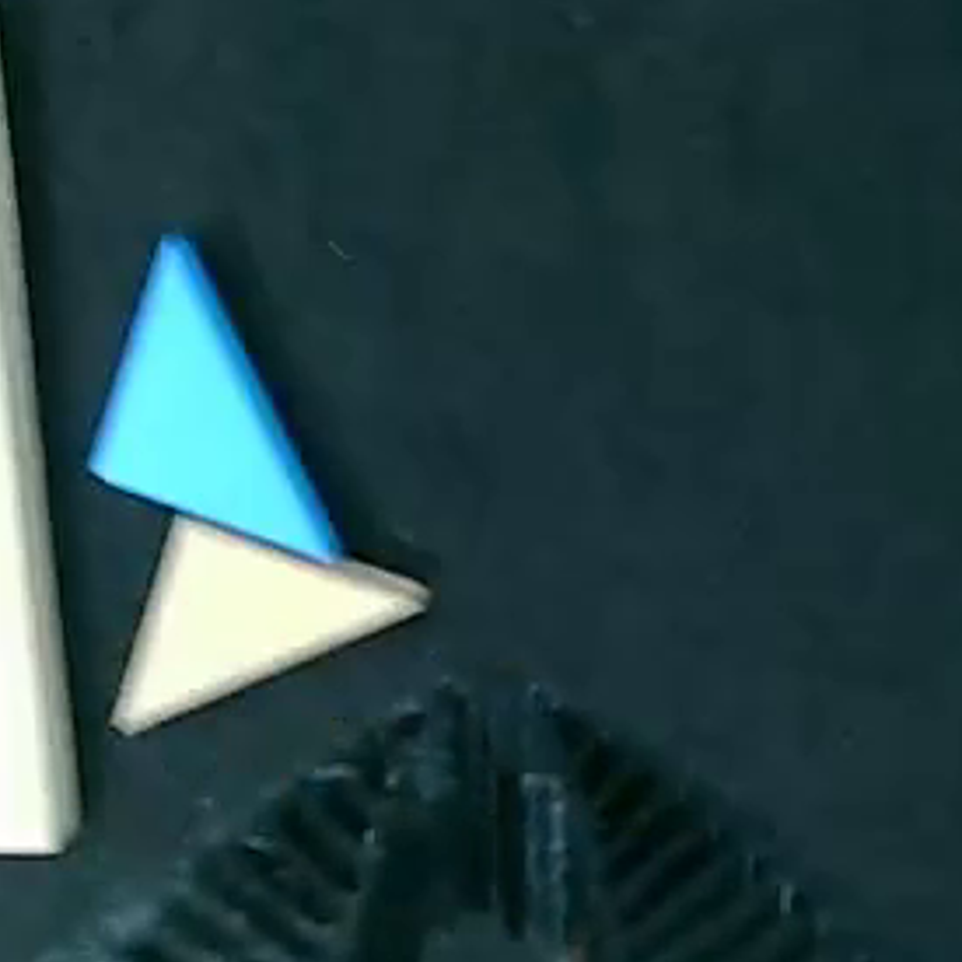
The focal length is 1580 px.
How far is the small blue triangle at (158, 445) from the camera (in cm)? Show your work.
True size: about 2.6 cm
Edges: (99, 476), (264, 391)
Size in pixels = sqrt((264 - 99)^2 + (476 - 391)^2) = 186 px
Depth = focal length * true size / size in pixels = 1580 * 2.6 / 186 = 22.1 cm
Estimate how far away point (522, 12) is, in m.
0.209
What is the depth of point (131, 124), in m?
0.214
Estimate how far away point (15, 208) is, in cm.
21.7
